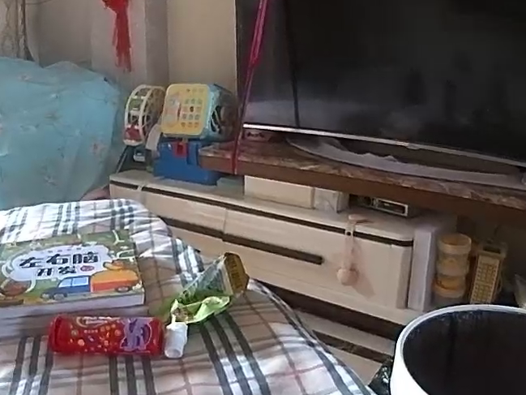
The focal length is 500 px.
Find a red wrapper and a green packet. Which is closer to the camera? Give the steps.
Red wrapper: at (100, 336), depth ≈ 38.4 cm
Green packet: at (202, 295), depth ≈ 45.5 cm
Depths: 38.4 < 45.5
Answer: red wrapper
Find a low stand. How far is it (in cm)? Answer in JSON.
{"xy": [322, 237], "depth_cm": 133.6}
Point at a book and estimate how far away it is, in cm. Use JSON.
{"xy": [62, 279], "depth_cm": 46.8}
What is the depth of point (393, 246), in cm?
120.6
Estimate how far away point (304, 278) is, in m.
1.412
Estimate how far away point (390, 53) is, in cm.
124.8
